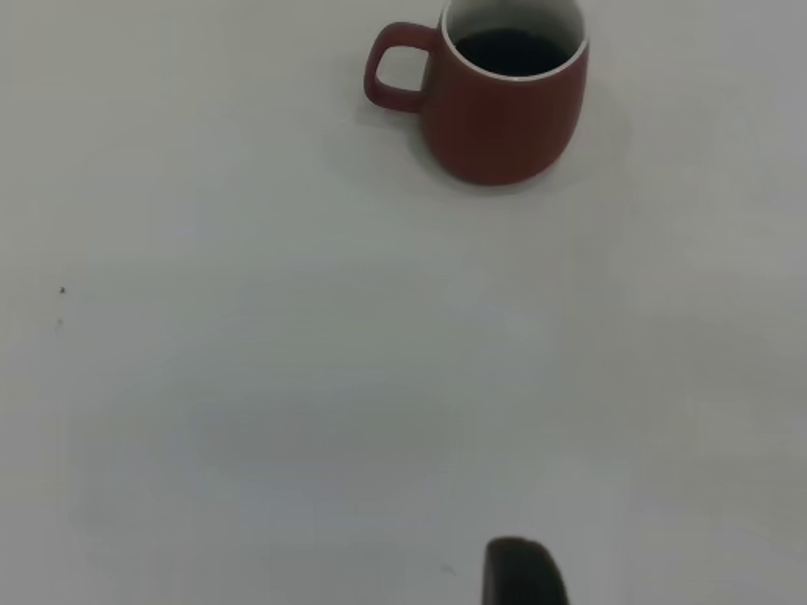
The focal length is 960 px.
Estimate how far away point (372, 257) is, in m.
0.543
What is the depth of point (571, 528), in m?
0.475
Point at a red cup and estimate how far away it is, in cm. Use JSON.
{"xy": [494, 129], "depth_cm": 51.3}
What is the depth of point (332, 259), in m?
0.542
